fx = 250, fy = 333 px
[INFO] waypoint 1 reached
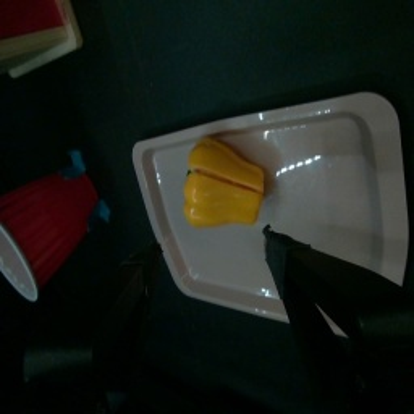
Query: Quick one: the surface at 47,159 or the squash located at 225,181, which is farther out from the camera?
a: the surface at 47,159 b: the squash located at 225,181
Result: a
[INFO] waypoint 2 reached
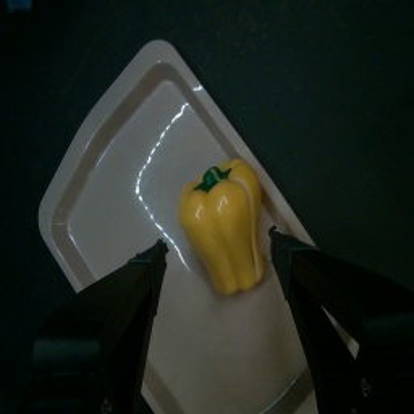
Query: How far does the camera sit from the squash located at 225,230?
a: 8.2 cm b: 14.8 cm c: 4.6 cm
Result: b
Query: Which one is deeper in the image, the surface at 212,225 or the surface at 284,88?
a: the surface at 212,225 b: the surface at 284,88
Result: b
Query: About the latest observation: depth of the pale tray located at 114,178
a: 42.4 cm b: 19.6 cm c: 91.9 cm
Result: b
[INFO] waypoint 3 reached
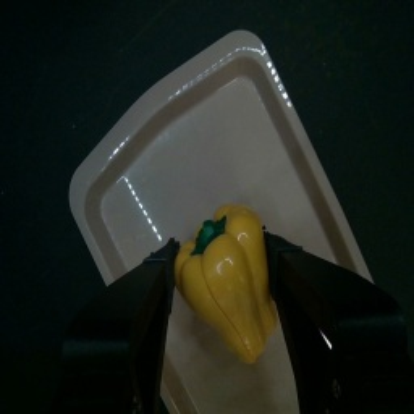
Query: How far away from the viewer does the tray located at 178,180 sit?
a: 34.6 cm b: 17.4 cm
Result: b
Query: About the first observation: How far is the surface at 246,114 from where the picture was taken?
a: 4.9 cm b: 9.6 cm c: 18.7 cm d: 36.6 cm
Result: c
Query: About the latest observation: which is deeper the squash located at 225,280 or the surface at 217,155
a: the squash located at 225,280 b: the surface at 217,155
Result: b
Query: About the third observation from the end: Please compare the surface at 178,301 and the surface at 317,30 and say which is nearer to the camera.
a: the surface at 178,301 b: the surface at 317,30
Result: b
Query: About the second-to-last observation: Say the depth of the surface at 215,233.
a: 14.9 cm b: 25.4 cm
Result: a
